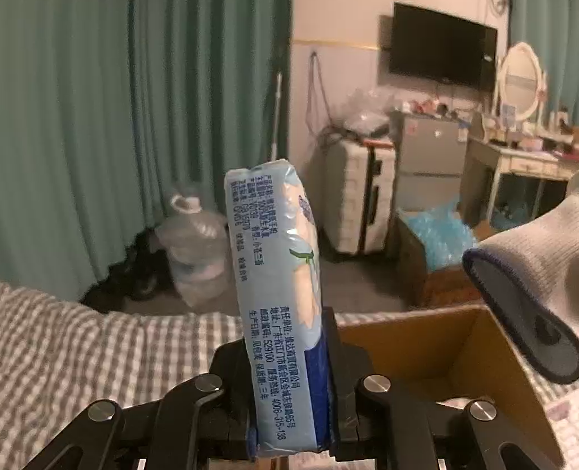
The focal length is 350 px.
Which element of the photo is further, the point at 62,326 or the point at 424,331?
the point at 62,326

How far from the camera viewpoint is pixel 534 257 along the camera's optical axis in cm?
9.9

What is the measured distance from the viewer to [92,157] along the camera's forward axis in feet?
4.457

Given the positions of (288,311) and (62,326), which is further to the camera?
(62,326)

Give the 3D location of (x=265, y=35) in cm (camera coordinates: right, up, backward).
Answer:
(-13.6, 112.1, -173.6)

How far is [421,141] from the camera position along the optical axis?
1.593m

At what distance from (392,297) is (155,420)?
1629mm

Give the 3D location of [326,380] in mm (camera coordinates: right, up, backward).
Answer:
(9, -34, -77)

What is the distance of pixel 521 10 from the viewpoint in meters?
1.528

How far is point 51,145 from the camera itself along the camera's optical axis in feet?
3.396

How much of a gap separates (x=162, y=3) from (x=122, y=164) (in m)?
0.956

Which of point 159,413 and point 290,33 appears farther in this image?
point 290,33

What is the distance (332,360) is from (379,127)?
5.451 feet

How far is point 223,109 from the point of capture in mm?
1867

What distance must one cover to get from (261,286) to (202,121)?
2001 millimetres

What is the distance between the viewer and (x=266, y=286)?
0.254 feet

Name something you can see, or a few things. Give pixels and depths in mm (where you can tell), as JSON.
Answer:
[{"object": "open cardboard box", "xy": [433, 347], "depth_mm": 311}, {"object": "blue tissue pack", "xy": [281, 290], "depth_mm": 77}, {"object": "water jug", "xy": [196, 245]}]

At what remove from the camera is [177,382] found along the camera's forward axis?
0.345 meters
